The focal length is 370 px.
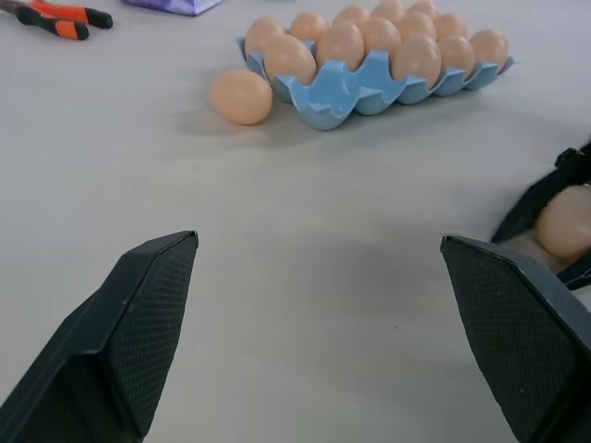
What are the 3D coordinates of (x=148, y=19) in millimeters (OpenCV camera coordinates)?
(-175, -246, 444)

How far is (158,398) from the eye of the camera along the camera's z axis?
0.246 feet

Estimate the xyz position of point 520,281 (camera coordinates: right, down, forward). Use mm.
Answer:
(44, 12, 69)

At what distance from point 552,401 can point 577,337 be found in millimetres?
13

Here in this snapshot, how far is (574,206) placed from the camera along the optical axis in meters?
0.190

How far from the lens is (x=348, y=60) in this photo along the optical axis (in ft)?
0.954

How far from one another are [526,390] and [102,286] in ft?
0.266

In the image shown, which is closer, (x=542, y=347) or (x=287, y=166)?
(x=542, y=347)

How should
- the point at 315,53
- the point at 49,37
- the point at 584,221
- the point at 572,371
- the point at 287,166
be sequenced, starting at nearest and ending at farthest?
the point at 572,371 → the point at 584,221 → the point at 287,166 → the point at 315,53 → the point at 49,37

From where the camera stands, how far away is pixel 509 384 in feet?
0.234

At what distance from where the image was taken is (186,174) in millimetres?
233

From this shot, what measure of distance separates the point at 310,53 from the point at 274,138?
3.04 inches

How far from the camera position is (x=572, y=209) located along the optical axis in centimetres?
19.0

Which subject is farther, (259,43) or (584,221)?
(259,43)

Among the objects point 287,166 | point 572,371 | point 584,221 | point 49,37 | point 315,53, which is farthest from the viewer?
point 49,37

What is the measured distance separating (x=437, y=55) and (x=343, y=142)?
0.338 ft

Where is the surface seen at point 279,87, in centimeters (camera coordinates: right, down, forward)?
(-1.0, -10.2, 27.7)

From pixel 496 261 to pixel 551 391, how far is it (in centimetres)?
2.6

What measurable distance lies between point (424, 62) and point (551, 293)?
0.260 metres

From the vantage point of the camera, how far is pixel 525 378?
0.067 meters

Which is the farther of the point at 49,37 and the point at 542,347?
the point at 49,37

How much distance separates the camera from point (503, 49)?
0.323 m

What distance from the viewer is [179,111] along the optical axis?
0.950ft
